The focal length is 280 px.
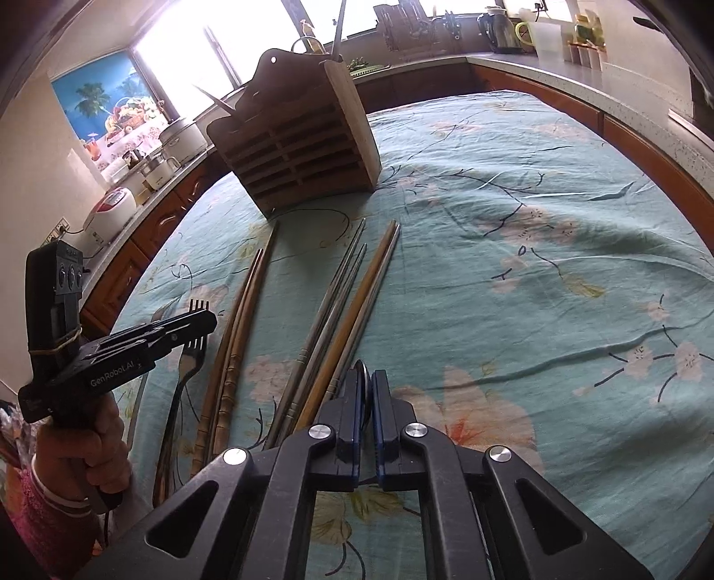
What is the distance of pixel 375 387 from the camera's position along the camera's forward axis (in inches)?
3.92

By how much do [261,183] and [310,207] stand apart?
0.190ft

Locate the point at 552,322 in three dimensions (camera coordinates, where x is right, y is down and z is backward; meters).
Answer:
(0.089, 0.008, -0.107)

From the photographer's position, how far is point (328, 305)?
0.539 feet

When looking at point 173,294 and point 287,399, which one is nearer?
point 287,399

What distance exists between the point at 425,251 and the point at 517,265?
57 millimetres

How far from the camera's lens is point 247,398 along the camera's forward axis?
0.471 ft

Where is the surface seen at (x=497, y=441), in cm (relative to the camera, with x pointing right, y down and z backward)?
(5.3, 5.3, -8.8)

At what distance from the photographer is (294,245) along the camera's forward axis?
0.22 m

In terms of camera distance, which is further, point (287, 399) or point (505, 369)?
point (287, 399)

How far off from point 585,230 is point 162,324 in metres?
0.28

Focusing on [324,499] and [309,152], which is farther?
[309,152]

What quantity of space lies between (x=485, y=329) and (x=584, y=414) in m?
0.06

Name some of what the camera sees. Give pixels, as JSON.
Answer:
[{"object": "spoon", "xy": [363, 379]}]

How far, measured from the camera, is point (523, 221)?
148 millimetres

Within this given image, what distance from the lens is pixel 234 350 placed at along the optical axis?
0.16 meters

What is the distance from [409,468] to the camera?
0.201 feet

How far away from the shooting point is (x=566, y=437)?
76mm
